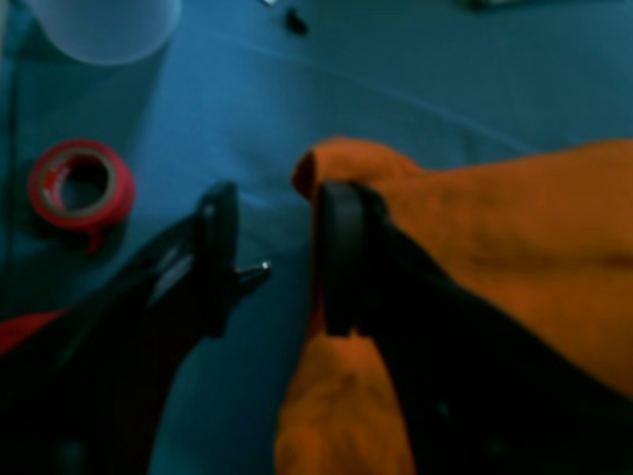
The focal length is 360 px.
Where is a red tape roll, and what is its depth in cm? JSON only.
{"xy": [74, 154], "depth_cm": 18.6}
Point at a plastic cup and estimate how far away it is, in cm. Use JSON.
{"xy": [109, 31], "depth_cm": 19.6}
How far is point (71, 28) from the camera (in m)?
0.188
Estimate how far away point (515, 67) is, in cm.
21.9
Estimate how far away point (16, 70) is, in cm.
21.2
